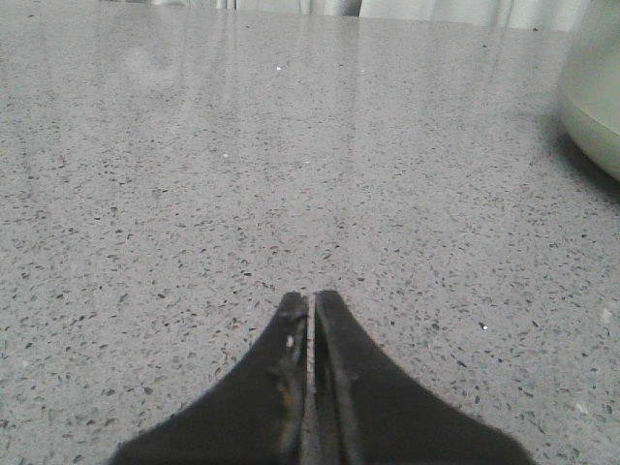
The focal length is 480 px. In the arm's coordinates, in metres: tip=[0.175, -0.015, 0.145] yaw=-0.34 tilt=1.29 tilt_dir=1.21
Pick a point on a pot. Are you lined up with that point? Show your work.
Pot: at (593, 92)
Going straight down, the gripper lands at: (293, 434)
Offset right in the picture ≈ 0.147 m
Offset up in the picture ≈ 0.163 m
Picture right, in the arm's axes = (cos(yaw), sin(yaw)) = (cos(-0.34), sin(-0.34)) = (0.943, -0.333)
Picture up, in the arm's axes = (-sin(yaw), cos(yaw)) = (0.333, 0.943)
Move = offset right * picture right + offset up * picture up = 0.147 * (0.943, -0.333) + 0.163 * (0.333, 0.943) = (0.193, 0.105) m
Target = tip + move = (0.175, -0.015) + (0.193, 0.105) = (0.368, 0.090) m
Length of the move = sqrt(0.193^2 + 0.105^2) = 0.220 m
Lined up (within 0.02 m)? 0.220 >= 0.02, so no
